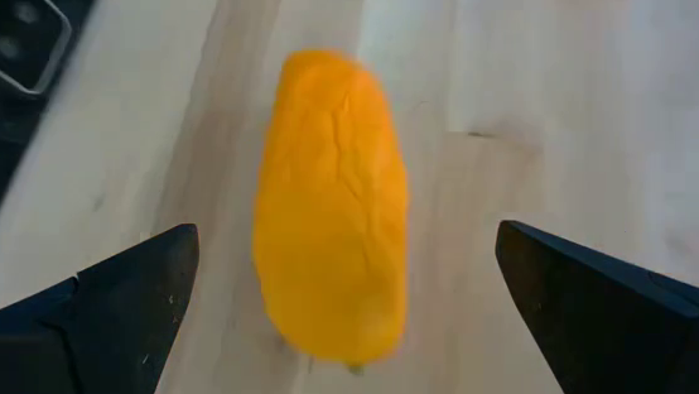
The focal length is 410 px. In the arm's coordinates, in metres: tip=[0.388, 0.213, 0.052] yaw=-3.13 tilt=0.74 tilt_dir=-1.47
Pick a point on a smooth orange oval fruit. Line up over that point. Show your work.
Smooth orange oval fruit: at (332, 207)
Going straight down, the gripper lands at: (359, 253)
Offset right in the picture ≈ -0.008 m
Offset up in the picture ≈ 0.014 m
Picture right, in the arm's axes = (cos(yaw), sin(yaw)) = (cos(-3.13), sin(-3.13)) = (-1.000, -0.012)
Picture up, in the arm's axes = (-sin(yaw), cos(yaw)) = (0.012, -1.000)
Move = offset right × picture right + offset up × picture up = -0.008 × (-1.000, -0.012) + 0.014 × (0.012, -1.000) = (0.008, -0.014) m
Goal = tip + move = (0.388, 0.213) + (0.008, -0.014) = (0.396, 0.199) m
Length of the move = √(0.008² + (-0.014)²) = 0.016 m
Already lined up (within 0.02 m)? 0.016 < 0.02, so yes
